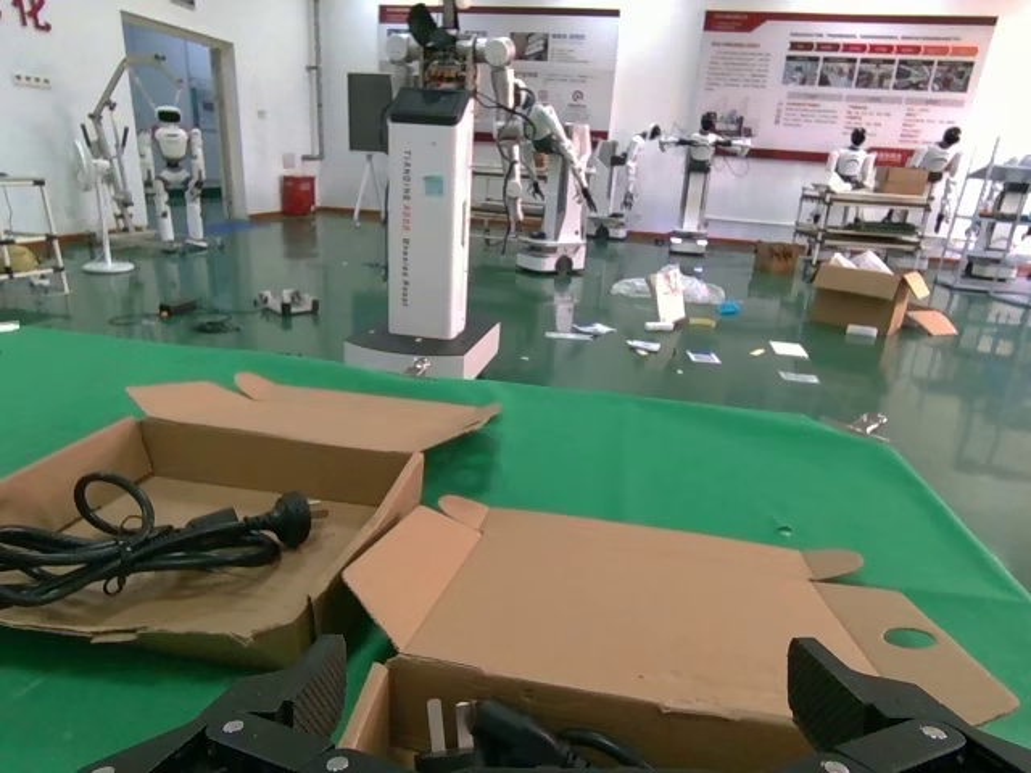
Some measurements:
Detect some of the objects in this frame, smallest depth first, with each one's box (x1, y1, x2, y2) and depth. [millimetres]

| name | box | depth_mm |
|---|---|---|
| open brown cardboard box | [342, 498, 1018, 771] | 320 |
| black power cable | [0, 472, 313, 609] | 364 |
| open brown cardboard box | [0, 374, 499, 667] | 519 |
| white humanoid robot | [345, 0, 519, 378] | 2510 |
| open brown cardboard box | [810, 264, 957, 337] | 4401 |
| clear plastic bag | [611, 266, 727, 306] | 4793 |
| white humanoid robot | [516, 81, 596, 274] | 5050 |
| white standing fan | [74, 140, 135, 274] | 5191 |
| white humanoid robot | [909, 126, 962, 235] | 5367 |
| white humanoid robot | [826, 127, 876, 190] | 5571 |
| white humanoid robot | [139, 106, 208, 251] | 5601 |
| metal workbench | [794, 185, 933, 269] | 5611 |
| red and white poster | [696, 11, 997, 166] | 5894 |
| red and white poster | [379, 5, 620, 137] | 6132 |
| white humanoid robot | [588, 124, 662, 240] | 6175 |
| white humanoid robot | [659, 111, 751, 256] | 6251 |
| red box | [282, 176, 316, 216] | 7148 |

